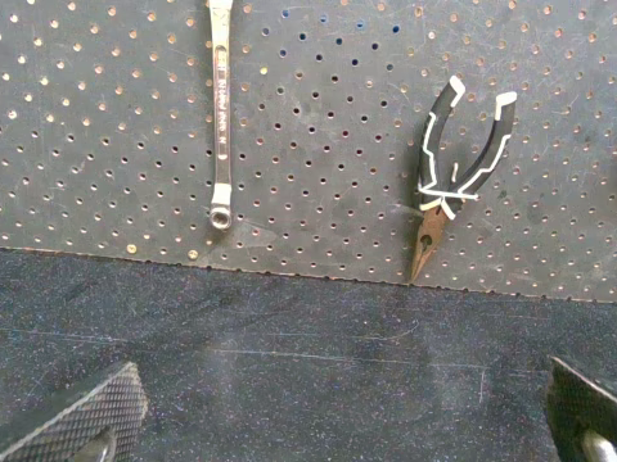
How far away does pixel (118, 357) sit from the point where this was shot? 0.285m
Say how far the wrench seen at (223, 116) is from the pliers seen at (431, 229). 0.183m
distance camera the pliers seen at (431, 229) 0.329m
